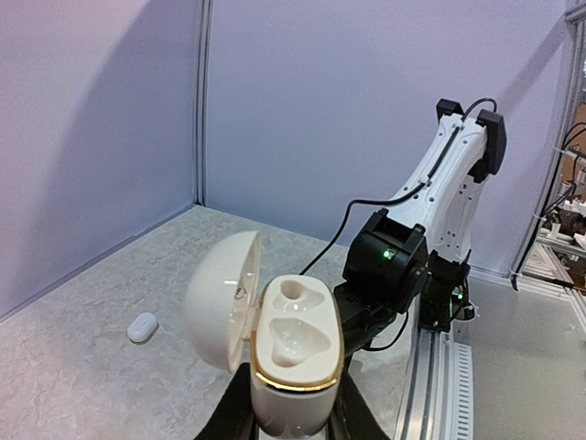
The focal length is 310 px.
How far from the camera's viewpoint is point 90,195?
0.634m

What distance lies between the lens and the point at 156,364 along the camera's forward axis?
1.420 ft

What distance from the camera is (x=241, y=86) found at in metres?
0.859

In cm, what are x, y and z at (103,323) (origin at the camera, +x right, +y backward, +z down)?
(-34.9, -48.7, 20.0)

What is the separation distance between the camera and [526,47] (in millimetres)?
522

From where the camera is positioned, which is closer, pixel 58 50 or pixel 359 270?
pixel 359 270

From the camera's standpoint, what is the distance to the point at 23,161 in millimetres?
450

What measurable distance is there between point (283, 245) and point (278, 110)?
1.221 ft

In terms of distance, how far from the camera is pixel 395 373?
458 mm

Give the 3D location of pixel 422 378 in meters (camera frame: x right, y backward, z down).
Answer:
(0.223, -0.446, 0.273)

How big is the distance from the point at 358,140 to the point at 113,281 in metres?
0.683

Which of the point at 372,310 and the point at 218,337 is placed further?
the point at 372,310

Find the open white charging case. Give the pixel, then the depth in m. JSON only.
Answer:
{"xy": [295, 352], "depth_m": 0.070}

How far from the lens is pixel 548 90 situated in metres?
0.535

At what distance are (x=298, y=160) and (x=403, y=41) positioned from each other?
43.1cm

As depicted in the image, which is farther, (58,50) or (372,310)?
(58,50)

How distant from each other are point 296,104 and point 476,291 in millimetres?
684

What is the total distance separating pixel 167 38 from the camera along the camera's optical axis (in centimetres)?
71.5
